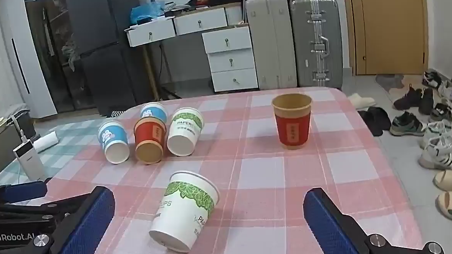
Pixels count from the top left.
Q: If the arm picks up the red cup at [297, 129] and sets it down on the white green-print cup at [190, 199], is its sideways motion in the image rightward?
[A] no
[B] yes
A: A
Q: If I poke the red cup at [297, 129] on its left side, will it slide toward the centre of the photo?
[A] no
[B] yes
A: A
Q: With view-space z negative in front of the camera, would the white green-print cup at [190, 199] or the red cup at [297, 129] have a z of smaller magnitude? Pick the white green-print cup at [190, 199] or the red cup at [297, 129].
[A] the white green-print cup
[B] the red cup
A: A
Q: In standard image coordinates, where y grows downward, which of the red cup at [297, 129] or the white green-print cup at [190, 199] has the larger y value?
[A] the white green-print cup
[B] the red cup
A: A
